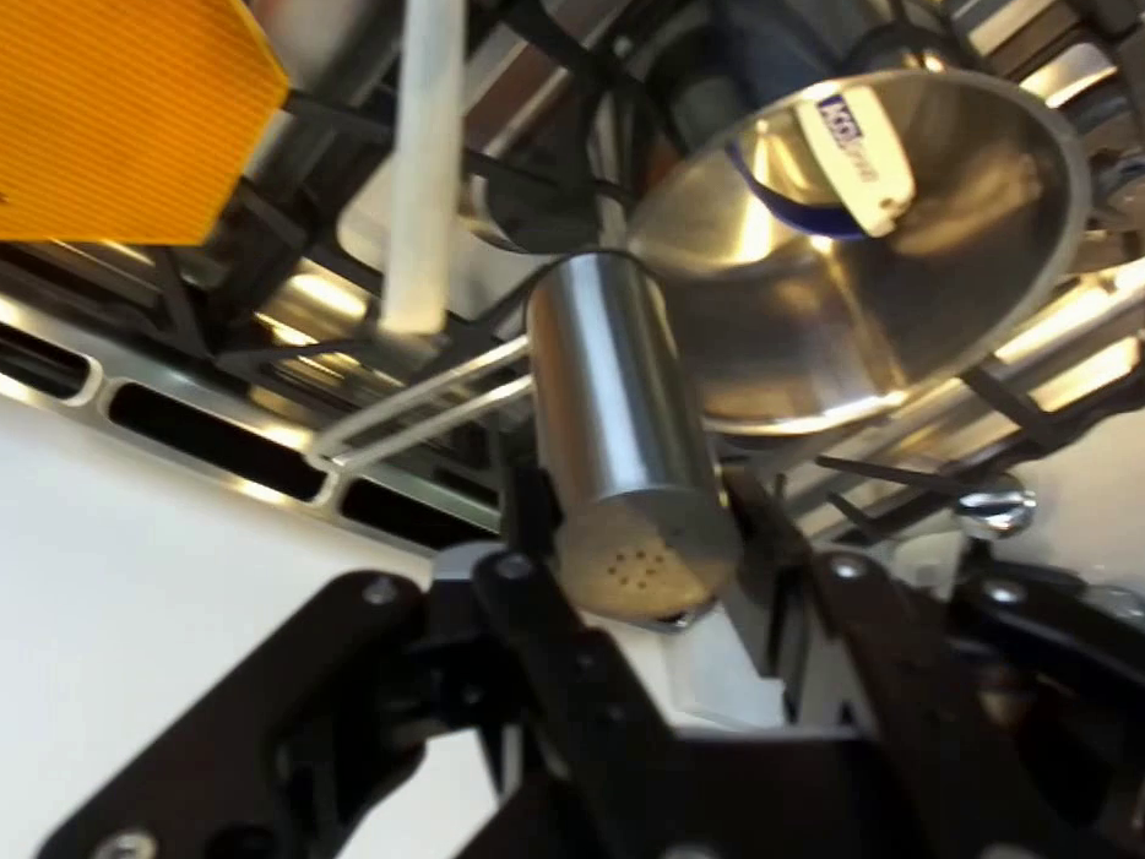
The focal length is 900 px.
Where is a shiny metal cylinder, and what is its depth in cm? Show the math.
Position in the image: (649, 532)
Edges: (539, 447), (698, 424)
Size in the image = √((698 - 539)² + (447 - 424)²) = 161 px
Actual size ≈ 2.8 cm
Depth = focal length · actual size / size in the image = 900 · 2.8 / 161 = 15.7 cm
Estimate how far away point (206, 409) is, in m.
0.506
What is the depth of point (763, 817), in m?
0.083
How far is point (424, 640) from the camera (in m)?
0.117
